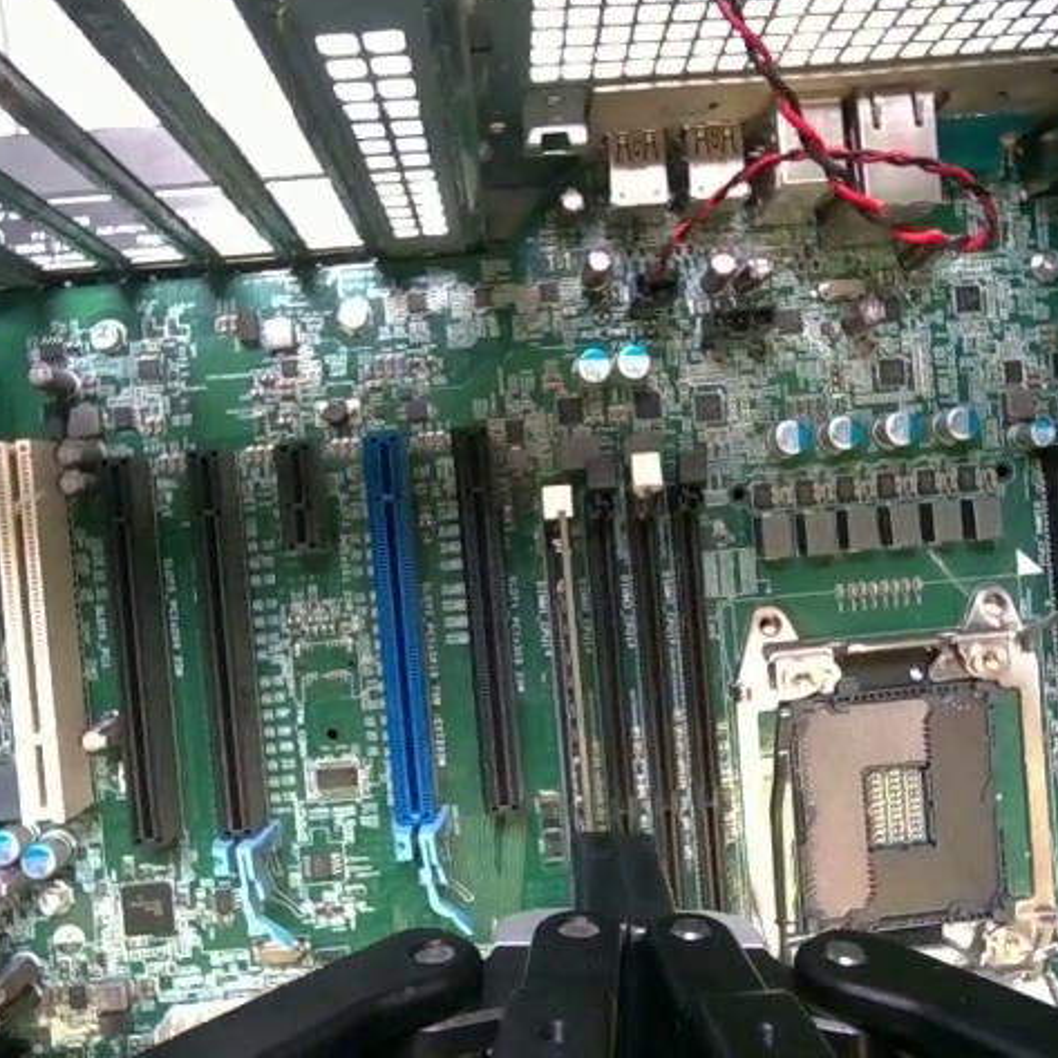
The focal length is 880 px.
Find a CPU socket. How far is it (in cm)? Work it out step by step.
Location: (904, 799)
Edges: (739, 780), (1047, 760)
Span in the image = sqrt((1047 - 739)^2 + (780 - 760)^2) = 309 px
Real span ≈ 7.8 cm
Depth = focal length * real span / span in the image = 880 * 7.8 / 309 = 22.2 cm
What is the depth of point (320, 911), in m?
0.211
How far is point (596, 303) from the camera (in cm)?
21.4
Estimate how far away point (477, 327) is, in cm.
21.3
